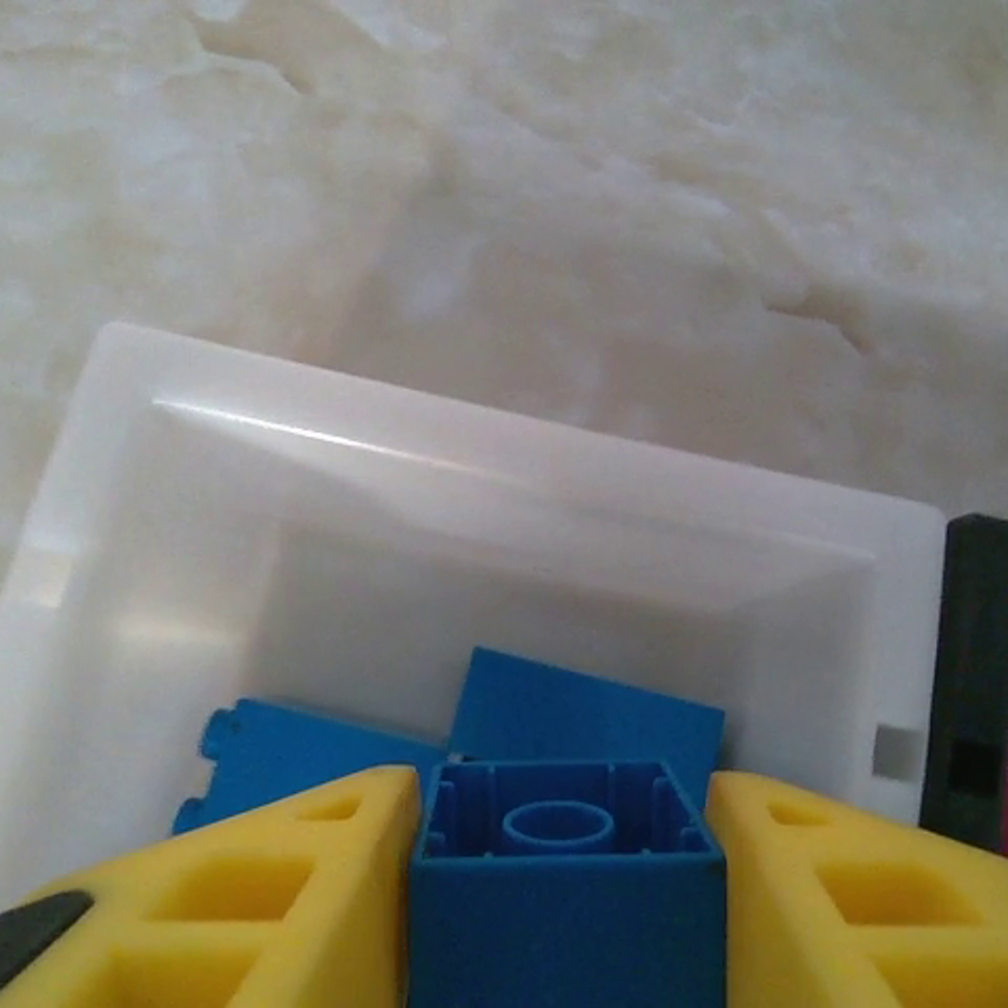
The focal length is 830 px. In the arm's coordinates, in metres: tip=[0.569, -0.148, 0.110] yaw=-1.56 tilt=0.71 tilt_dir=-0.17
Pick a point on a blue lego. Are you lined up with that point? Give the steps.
Blue lego: at (565, 893)
Where the gripper would land, going straight down: (564, 812)
Gap right in the image ≈ -0.002 m
Gap up in the image ≈ -0.006 m
Image right, in the arm's axes = (cos(yaw), sin(yaw)) = (cos(-1.56), sin(-1.56)) = (0.011, -1.000)
Image up, in the arm's axes = (-sin(yaw), cos(yaw)) = (1.000, 0.011)
Move = gap right × image right + gap up × image up = -0.002 × (0.011, -1.000) + (-0.006) × (1.000, 0.011) = (-0.006, 0.002) m
Target = tip + move = (0.569, -0.148) + (-0.006, 0.002) = (0.563, -0.146) m
Length of the move = √((-0.006)² + 0.002²) = 0.006 m
Lined up (within 0.02 m)? 0.006 < 0.02, so yes
